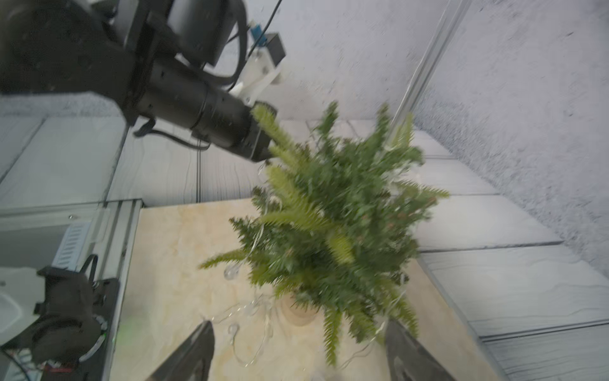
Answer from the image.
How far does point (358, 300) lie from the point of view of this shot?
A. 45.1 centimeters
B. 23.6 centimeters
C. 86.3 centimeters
B
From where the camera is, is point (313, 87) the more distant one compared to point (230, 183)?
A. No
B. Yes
A
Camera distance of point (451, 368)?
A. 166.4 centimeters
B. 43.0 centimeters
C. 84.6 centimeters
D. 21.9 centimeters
B
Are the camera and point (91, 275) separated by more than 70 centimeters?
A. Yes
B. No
B
